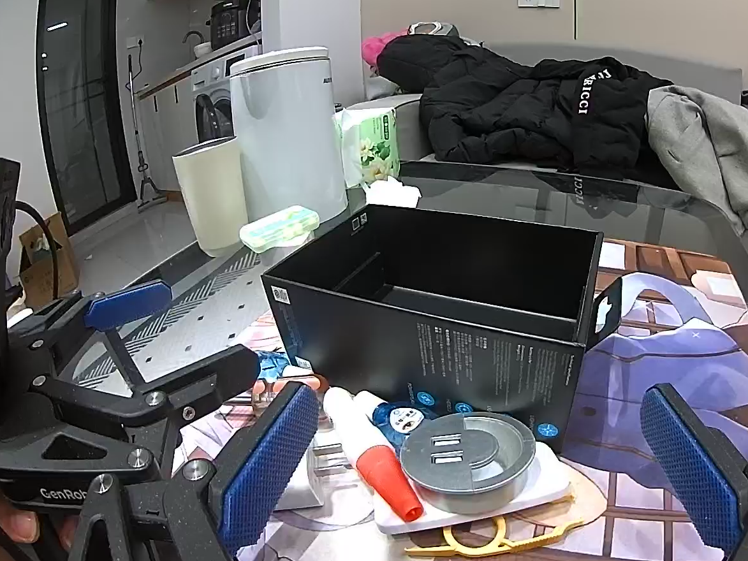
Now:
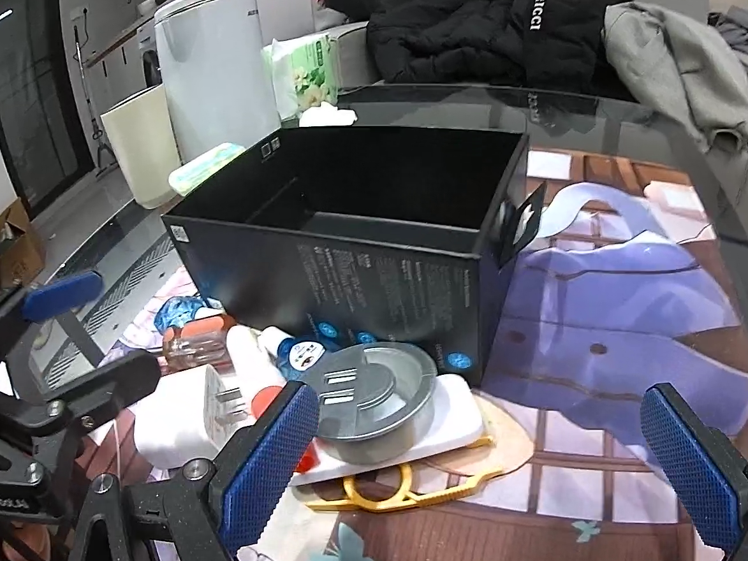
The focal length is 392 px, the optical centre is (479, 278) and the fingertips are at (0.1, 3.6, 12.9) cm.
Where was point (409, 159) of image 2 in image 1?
[492, 248]
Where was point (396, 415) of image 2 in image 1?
[503, 474]
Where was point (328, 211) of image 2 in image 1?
[406, 287]
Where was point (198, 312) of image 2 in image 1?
[286, 369]
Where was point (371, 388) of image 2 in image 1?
[478, 451]
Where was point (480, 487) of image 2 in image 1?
[563, 536]
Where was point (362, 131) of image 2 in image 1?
[447, 217]
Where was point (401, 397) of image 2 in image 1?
[501, 460]
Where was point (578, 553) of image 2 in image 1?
out of view
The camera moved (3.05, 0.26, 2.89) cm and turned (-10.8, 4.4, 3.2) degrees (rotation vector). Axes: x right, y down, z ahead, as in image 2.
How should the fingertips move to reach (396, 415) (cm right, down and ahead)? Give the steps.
Match in image 1: (503, 474)
Lens distortion: too large to triangulate
Estimated depth ≈ 12.4 cm
Right of the camera ≈ -2.8 cm
Down from the camera ≈ 4.6 cm
From the fingertips = (right, down, depth) - fingertips = (-2.8, 4.6, 12.4) - (0.1, 3.6, 12.9) = (-2.9, 1.0, -0.5) cm
Between the fingers? maybe
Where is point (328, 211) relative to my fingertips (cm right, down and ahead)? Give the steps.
Match in image 1: (406, 287)
Lens distortion: too large to triangulate
Estimated depth ≈ 28.1 cm
Right of the camera ≈ -11.6 cm
Down from the camera ≈ -5.1 cm
From the fingertips = (right, down, depth) - fingertips = (-11.6, -5.1, 28.1) - (0.1, 3.6, 12.9) = (-11.7, -8.7, 15.2) cm
Between the fingers? no
